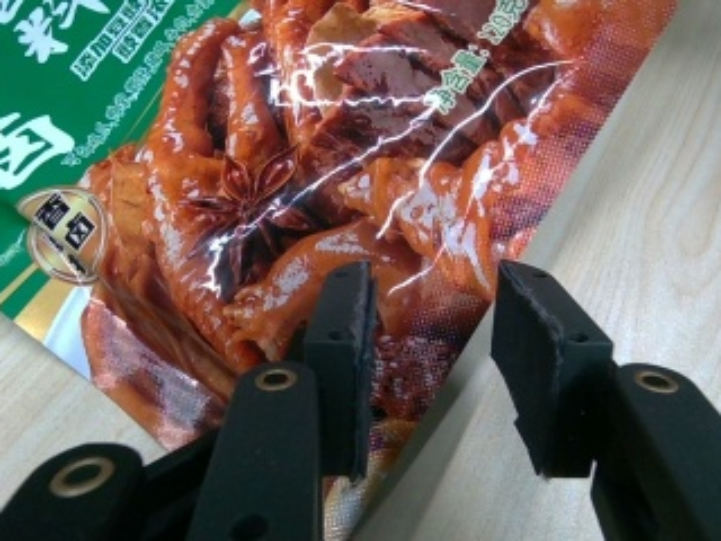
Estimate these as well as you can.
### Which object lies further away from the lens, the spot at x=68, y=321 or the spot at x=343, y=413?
The spot at x=68, y=321.

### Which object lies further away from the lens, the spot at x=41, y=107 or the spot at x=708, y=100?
The spot at x=708, y=100.

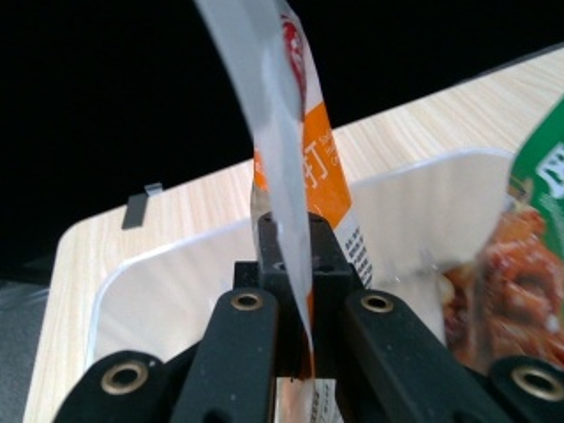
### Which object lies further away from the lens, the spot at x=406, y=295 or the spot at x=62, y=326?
The spot at x=62, y=326.

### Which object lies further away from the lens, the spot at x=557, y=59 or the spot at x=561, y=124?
The spot at x=557, y=59.

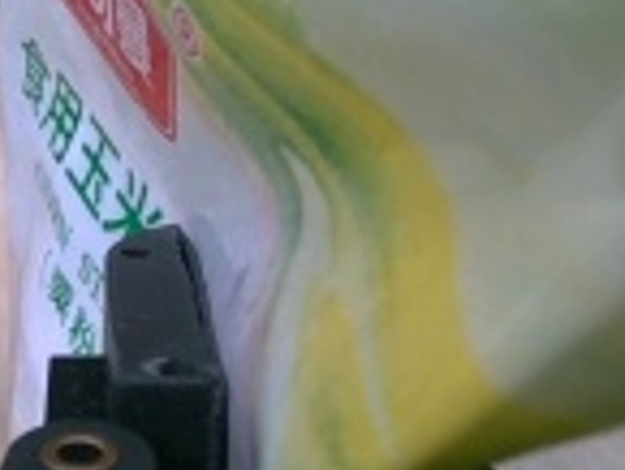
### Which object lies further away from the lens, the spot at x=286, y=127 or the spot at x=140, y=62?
The spot at x=140, y=62.

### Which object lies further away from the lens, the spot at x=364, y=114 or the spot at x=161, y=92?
The spot at x=161, y=92.

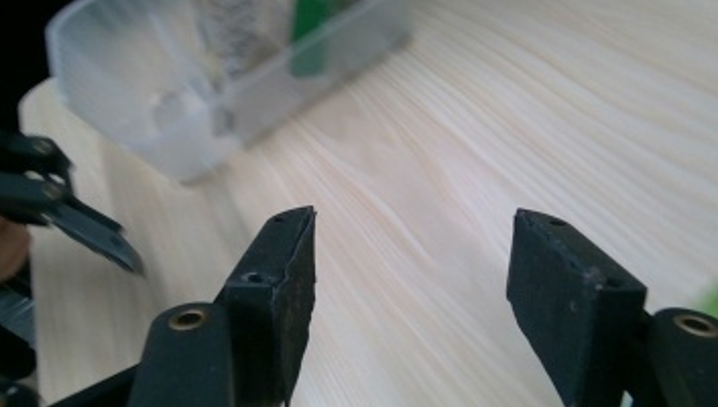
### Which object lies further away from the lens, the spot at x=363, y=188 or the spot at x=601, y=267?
The spot at x=363, y=188.

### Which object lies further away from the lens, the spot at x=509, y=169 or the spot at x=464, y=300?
The spot at x=509, y=169.

